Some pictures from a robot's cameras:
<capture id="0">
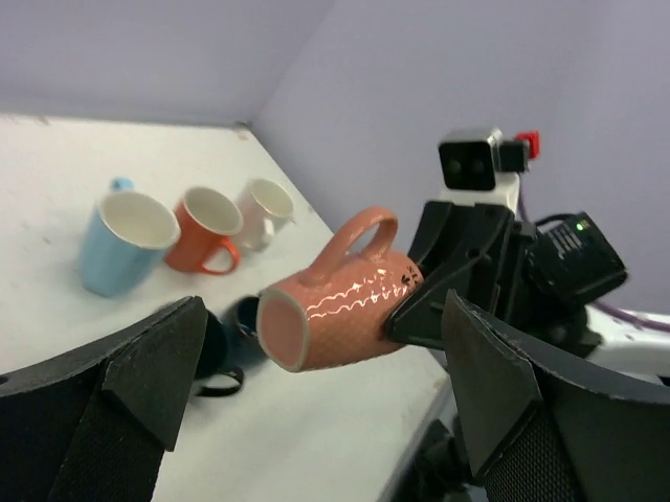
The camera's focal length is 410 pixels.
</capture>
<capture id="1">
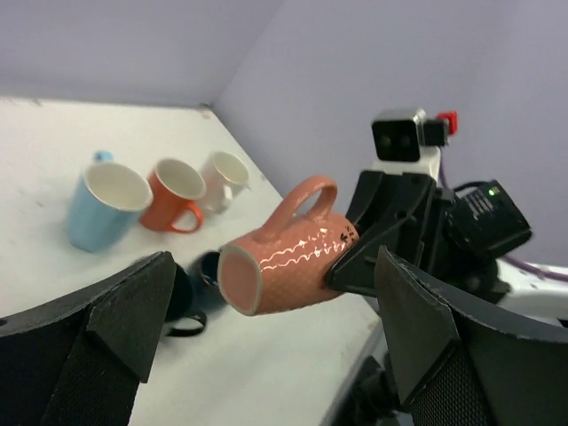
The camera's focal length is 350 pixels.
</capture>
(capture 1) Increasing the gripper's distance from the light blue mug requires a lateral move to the right.
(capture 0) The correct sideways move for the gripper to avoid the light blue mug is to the right.
